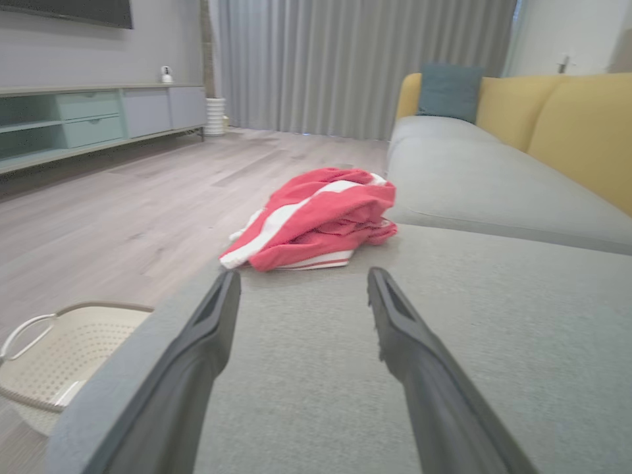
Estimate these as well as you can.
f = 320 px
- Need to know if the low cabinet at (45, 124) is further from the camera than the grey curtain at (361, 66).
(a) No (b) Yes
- a
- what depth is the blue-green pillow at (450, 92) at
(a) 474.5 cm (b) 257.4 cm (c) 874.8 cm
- b
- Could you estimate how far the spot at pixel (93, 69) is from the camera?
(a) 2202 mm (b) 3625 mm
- a
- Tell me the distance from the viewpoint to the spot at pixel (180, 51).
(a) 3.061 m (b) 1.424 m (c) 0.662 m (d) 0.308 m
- a
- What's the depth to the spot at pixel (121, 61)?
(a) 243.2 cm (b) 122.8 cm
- a
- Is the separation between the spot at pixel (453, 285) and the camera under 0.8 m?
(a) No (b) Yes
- b
